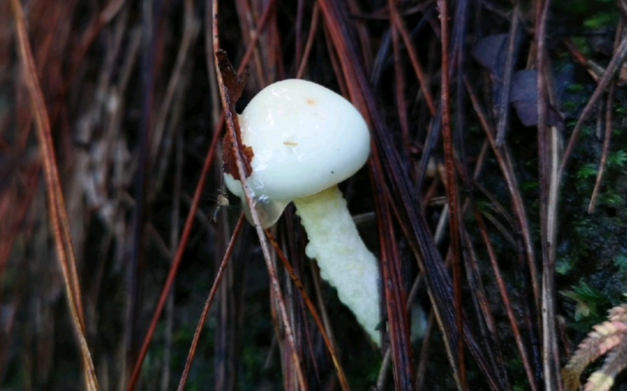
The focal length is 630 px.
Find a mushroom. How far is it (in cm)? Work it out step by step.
Location: (310, 176)
Opposite edges: (275, 83), (378, 344)
Apparent span = sqrt((378 - 275)**2 + (344 - 83)**2) = 281 px
Real span ~ 4.9 cm
Distance = focal length * real span / apparent span = 630 * 4.9 / 281 = 11.0 cm
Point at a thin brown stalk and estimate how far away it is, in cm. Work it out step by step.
Location: (311, 311)
Opposite edges: (268, 229), (350, 388)
Apparent span = sqrt((350 - 268)**2 + (388 - 229)**2) = 179 px
Real span ~ 3.3 cm
Distance = focal length * real span / apparent span = 630 * 3.3 / 179 = 11.6 cm
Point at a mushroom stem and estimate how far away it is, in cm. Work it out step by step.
Location: (342, 256)
Opposite edges: (313, 195), (380, 344)
Apparent span = sqrt((380 - 313)**2 + (344 - 195)**2) = 163 px
Real span ~ 3.2 cm
Distance = focal length * real span / apparent span = 630 * 3.2 / 163 = 12.4 cm
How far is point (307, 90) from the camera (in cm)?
11.2
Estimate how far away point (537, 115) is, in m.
0.121
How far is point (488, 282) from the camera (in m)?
0.122
